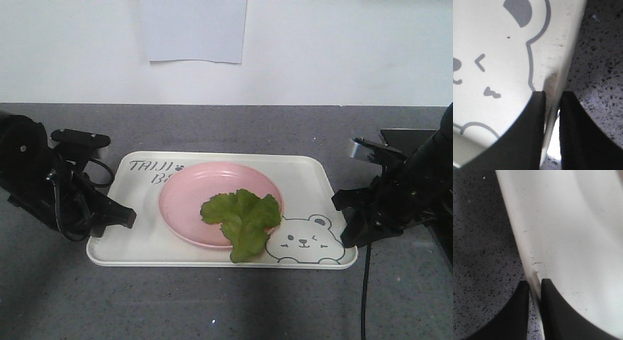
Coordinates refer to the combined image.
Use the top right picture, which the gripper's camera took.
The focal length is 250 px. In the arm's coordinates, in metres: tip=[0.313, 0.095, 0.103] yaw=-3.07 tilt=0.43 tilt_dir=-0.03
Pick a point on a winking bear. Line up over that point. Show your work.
Winking bear: at (454, 57)
Spot straight below the gripper: (556, 108)
Error right in the image: about -0.078 m
Error up in the image: about 0.010 m
Image right, in the arm's axes = (cos(yaw), sin(yaw)) = (cos(-3.07), sin(-3.07)) = (-0.997, -0.072)
Image up, in the arm's axes = (-sin(yaw), cos(yaw)) = (0.072, -0.997)
Move = error right * image right + error up * image up = -0.078 * (-0.997, -0.072) + 0.010 * (0.072, -0.997) = (0.078, -0.004) m
New position = tip + move = (0.313, 0.095) + (0.078, -0.004) = (0.391, 0.091) m
Length of the move = sqrt(0.078^2 + (-0.004)^2) = 0.078 m
Lined up before the move (within 0.02 m)? 0.078 >= 0.02, so no
